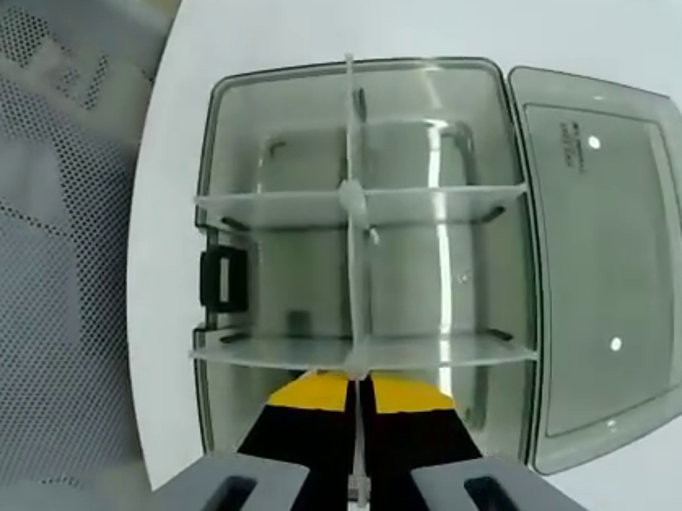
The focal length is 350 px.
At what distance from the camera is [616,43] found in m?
0.14

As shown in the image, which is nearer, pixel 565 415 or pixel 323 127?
pixel 565 415

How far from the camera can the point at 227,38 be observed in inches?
6.99

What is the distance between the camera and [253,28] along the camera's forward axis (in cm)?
17.5

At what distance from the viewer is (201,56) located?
0.587ft

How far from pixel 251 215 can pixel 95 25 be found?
188 millimetres

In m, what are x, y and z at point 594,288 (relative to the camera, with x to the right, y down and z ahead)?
(0.099, 0.016, 0.108)

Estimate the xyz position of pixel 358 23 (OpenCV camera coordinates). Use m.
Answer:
(0.009, -0.132, 0.165)

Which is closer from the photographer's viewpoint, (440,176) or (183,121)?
(440,176)

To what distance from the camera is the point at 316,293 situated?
15.2cm

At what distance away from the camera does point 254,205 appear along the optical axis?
0.373 feet

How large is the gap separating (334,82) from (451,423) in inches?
4.79

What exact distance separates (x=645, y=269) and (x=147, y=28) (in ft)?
1.09

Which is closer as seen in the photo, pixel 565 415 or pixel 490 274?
pixel 565 415

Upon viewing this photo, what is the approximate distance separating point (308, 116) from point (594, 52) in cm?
18.2

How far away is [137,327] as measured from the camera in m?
0.17

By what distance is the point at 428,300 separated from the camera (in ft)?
0.47
